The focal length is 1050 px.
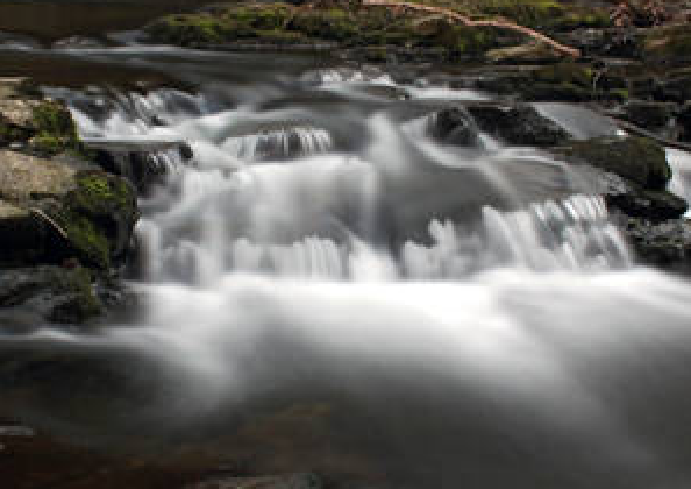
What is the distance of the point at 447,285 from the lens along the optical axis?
656 cm

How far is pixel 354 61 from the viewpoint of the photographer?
11.0 metres

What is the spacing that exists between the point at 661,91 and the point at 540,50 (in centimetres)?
166

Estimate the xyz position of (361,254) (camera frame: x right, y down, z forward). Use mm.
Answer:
(105, 66, 6755)

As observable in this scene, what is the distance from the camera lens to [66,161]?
616 cm

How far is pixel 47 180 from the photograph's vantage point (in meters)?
5.84

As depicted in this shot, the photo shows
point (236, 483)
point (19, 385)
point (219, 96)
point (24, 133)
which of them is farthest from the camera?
point (219, 96)

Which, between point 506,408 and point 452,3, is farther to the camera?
point 452,3

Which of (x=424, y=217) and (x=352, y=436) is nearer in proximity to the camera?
(x=352, y=436)

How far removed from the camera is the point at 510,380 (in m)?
5.38

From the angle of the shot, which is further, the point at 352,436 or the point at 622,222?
the point at 622,222

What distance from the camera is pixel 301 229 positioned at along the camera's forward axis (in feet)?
22.5

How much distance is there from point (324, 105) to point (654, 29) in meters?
4.75

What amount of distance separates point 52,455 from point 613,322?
340cm

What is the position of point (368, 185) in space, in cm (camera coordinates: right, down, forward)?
(16, -42, 737)

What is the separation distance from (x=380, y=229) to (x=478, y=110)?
76.5 inches

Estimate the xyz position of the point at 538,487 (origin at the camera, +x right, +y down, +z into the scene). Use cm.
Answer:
(78, 98, 425)

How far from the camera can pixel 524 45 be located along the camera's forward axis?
1119cm

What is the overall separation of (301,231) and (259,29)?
576 cm

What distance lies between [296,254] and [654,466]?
288 cm

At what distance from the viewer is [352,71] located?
1041 centimetres

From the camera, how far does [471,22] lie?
11.7 metres

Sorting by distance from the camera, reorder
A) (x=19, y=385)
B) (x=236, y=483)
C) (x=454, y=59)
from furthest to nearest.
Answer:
(x=454, y=59)
(x=19, y=385)
(x=236, y=483)
